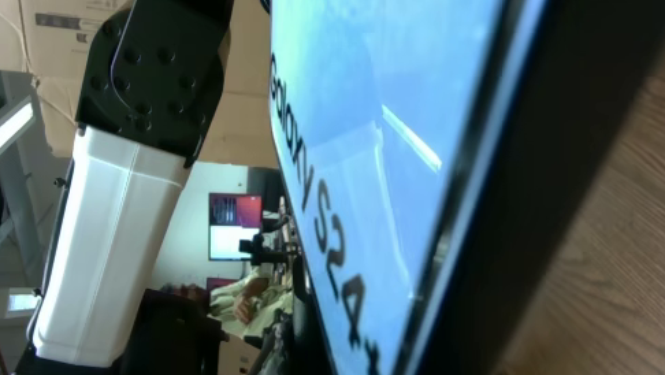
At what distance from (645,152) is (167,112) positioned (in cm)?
35.3

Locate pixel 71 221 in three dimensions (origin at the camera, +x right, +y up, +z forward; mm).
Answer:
(-141, -18, 236)

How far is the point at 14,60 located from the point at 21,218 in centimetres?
376.5

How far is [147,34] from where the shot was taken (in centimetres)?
19.5

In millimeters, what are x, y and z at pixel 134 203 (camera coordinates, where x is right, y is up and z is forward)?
(-107, -9, 236)

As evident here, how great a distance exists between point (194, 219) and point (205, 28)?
11.722 ft

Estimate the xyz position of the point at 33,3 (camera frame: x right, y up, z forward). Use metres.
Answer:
(-0.493, 0.303, 0.716)

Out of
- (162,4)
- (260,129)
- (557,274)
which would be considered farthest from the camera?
(260,129)

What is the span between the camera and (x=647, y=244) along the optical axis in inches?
13.52

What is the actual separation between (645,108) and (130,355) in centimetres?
43.3

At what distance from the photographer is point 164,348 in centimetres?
32.7

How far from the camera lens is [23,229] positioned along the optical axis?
3.824 metres

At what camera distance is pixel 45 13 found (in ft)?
2.370

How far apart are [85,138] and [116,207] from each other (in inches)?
1.60

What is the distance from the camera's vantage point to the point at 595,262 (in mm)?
391

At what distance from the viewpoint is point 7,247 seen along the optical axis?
3.774 meters

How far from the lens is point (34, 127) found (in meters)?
3.749

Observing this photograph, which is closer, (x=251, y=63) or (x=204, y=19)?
(x=204, y=19)

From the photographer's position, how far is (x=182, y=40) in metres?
0.200

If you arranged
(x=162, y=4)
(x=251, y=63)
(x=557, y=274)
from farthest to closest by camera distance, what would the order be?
(x=251, y=63)
(x=557, y=274)
(x=162, y=4)

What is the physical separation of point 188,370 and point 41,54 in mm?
676

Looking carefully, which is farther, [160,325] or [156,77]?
[160,325]
